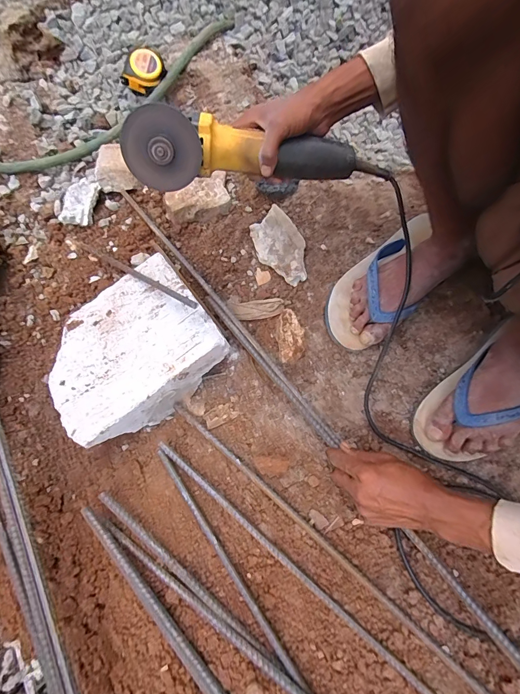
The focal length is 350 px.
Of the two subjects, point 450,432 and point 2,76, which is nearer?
point 450,432

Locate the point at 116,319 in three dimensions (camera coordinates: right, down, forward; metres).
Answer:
(-0.215, -0.041, 0.520)

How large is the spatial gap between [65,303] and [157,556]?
16.95 inches

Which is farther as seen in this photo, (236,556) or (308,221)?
(308,221)

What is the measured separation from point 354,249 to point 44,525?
0.639m

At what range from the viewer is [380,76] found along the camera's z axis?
1.299 feet

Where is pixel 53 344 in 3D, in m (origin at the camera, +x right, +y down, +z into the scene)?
(-0.354, -0.005, 0.596)

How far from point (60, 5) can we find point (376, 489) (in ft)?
3.521

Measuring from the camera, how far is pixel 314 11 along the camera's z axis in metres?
0.863

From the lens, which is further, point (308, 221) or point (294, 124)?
point (308, 221)

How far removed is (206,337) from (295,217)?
0.295 metres

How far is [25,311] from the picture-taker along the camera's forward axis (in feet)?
2.034

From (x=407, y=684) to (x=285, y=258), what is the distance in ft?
1.875

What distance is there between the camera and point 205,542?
457 millimetres

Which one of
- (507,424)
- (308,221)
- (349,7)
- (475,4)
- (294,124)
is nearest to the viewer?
(475,4)

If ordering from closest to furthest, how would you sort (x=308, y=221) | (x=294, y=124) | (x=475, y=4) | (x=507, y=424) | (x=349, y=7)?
(x=475, y=4)
(x=294, y=124)
(x=507, y=424)
(x=308, y=221)
(x=349, y=7)

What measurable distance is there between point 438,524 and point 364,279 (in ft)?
1.143

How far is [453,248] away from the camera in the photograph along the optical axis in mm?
469

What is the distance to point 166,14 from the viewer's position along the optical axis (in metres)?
0.730

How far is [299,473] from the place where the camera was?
50.6cm

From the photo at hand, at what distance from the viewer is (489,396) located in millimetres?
474

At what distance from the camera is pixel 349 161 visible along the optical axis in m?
0.452

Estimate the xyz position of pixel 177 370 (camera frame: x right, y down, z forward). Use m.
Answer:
(-0.112, 0.031, 0.474)
